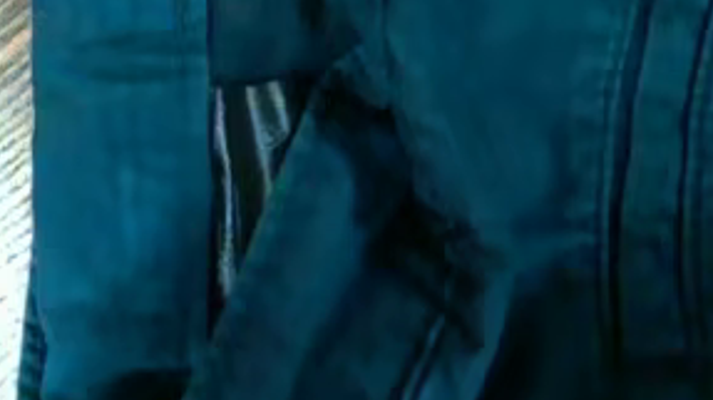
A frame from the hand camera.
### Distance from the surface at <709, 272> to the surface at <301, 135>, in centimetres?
Around 7.2 cm

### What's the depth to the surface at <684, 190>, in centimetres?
Around 13.6 cm

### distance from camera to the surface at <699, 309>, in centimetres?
Around 13.5 cm

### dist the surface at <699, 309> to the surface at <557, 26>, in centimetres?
Around 5.2 cm

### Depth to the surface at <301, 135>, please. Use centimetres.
Around 12.1 cm

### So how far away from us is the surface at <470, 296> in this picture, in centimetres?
Around 12.5 cm

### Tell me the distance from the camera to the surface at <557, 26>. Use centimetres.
Around 12.6 cm

